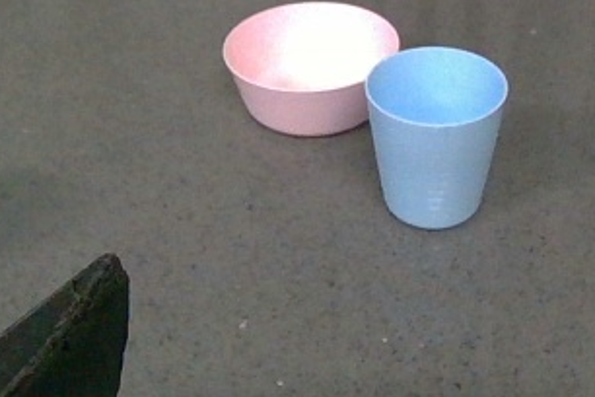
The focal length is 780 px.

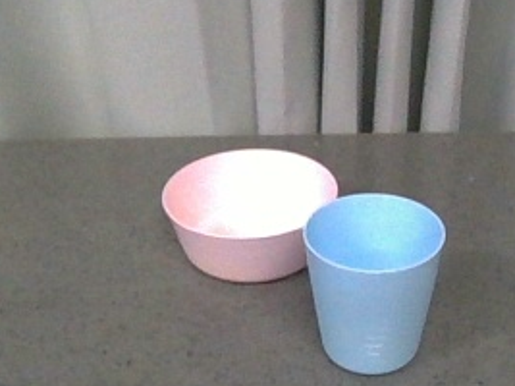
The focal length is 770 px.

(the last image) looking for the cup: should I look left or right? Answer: Right
